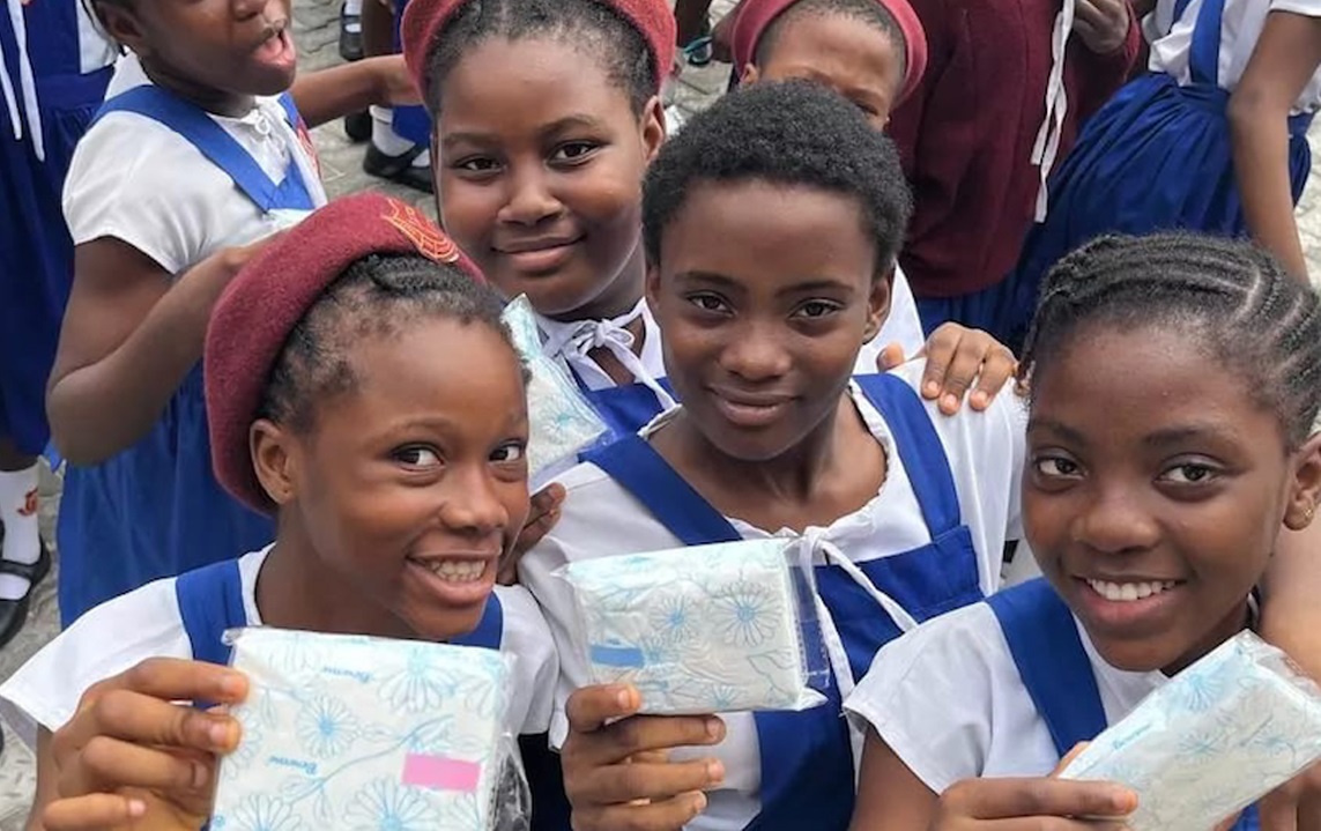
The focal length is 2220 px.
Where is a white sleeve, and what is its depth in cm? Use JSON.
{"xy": [933, 698], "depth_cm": 157.0}
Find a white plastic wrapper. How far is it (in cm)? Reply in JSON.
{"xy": [703, 627], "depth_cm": 150.6}
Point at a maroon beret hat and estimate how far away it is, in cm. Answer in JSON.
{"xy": [287, 304], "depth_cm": 157.0}
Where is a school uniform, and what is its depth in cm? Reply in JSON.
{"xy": [177, 228], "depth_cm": 192.8}
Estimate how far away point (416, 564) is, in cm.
153.2
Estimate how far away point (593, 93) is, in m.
1.835
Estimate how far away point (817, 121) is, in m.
1.732
